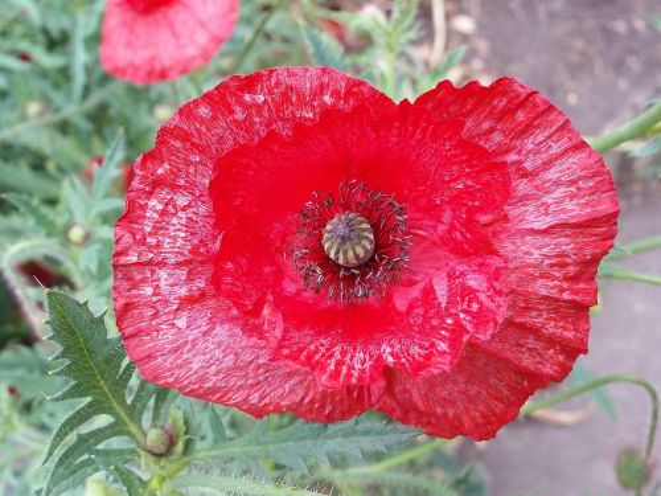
For a two-finger grasp, how wide is the flower center near (x=350, y=242) (cm)? Answer in a sentence.
Answer:
Measured across, the flower center near (x=350, y=242) comes to 1.8 centimetres.
